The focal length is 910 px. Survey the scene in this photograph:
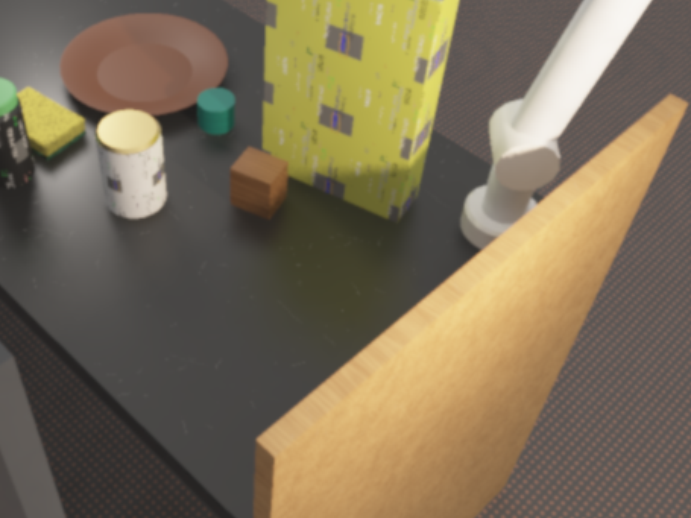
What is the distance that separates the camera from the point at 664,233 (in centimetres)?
202.2

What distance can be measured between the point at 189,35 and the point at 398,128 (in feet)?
1.449

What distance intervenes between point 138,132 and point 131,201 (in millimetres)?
84

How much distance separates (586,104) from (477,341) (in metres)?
1.543

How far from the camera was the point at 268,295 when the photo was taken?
1012 millimetres

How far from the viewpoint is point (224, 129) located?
118.0cm

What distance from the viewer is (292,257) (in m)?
1.052

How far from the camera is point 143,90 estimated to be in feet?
4.015

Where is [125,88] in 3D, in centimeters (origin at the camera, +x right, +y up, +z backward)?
(-29.9, 23.1, -122.3)

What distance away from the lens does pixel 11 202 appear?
1.070 metres

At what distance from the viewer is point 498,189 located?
1.037 metres

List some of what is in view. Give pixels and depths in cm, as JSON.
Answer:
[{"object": "can", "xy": [131, 163], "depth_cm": 100.1}, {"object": "cylinder", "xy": [216, 111], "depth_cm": 115.4}, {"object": "jar", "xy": [0, 132], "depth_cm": 101.6}, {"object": "sponge", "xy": [49, 123], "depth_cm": 113.3}]

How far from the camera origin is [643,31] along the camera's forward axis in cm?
252.1

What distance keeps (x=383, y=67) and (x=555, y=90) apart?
0.564 feet

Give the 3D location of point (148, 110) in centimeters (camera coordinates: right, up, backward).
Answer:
(-25.8, 19.5, -118.0)
